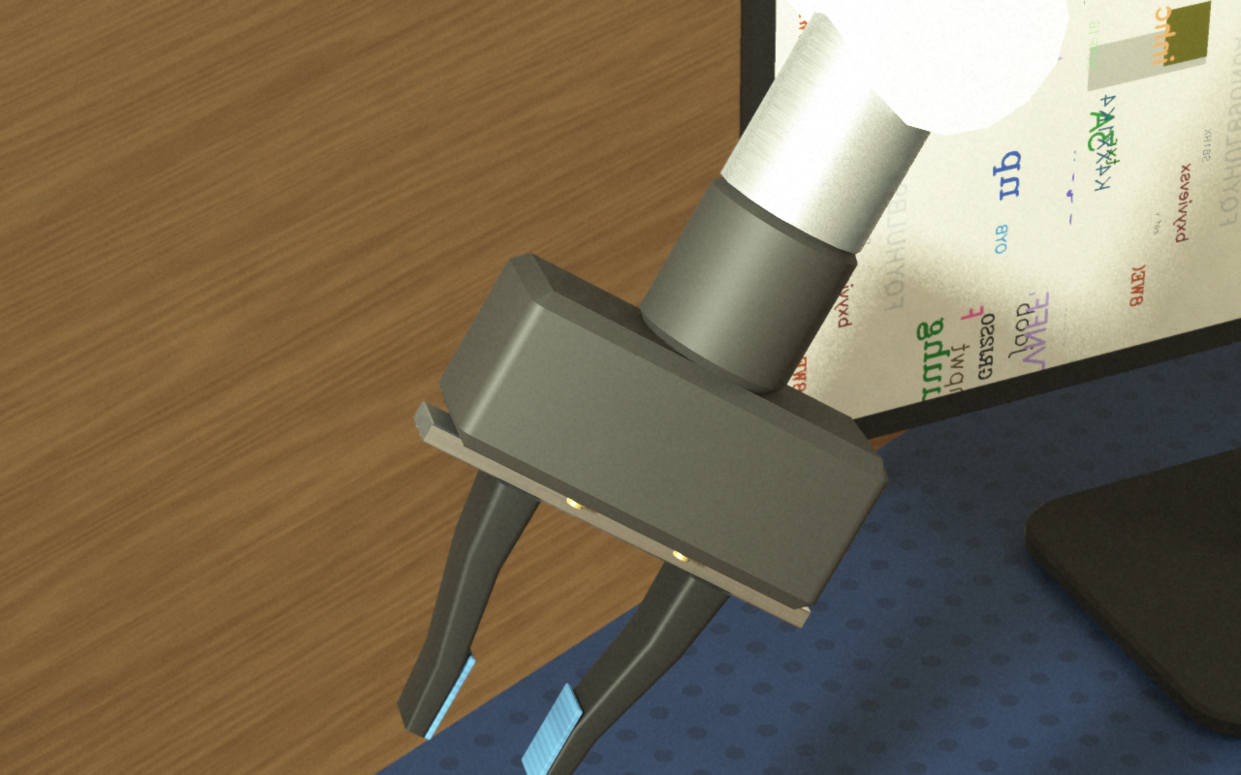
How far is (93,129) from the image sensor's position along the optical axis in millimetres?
3948

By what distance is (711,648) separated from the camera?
5.260 feet

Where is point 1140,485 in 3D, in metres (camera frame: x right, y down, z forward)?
(0.217, 0.041, 1.682)

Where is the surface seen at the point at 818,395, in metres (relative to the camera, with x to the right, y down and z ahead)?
(0.072, 0.003, 1.475)

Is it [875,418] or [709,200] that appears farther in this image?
[875,418]

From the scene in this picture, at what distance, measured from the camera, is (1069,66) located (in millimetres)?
1450

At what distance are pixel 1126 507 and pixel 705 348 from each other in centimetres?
61.7

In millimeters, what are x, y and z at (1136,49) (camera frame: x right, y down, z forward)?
(187, -122, 1460)

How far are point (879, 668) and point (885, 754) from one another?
55 mm

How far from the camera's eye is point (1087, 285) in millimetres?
1505

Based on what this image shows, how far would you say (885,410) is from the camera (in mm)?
1493

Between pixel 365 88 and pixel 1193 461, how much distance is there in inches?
94.22

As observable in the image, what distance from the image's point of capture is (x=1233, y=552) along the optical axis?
1640 mm

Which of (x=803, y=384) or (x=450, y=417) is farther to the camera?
(x=803, y=384)

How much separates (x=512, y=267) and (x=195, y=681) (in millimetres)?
2110

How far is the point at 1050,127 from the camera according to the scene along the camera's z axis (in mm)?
1460

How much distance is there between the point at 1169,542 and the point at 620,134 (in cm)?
231.8

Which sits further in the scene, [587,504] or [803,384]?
[803,384]

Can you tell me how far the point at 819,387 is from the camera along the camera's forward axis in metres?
1.473

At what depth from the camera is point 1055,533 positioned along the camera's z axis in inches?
65.08

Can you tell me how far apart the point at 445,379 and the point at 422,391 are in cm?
242.6
